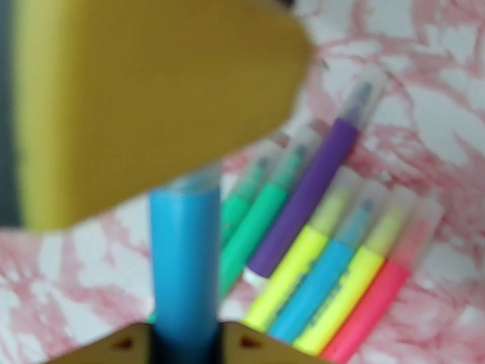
<question>In a left-to-right scan of the image, is the translucent cap seen at column 368, row 92 met before or after the midpoint?</question>
<answer>after</answer>
<question>After rotating the photo 90 degrees counterclockwise, is the translucent cap seen at column 368, row 92 higher or lower than the blue pen seen at column 182, row 249?</question>
<answer>higher</answer>
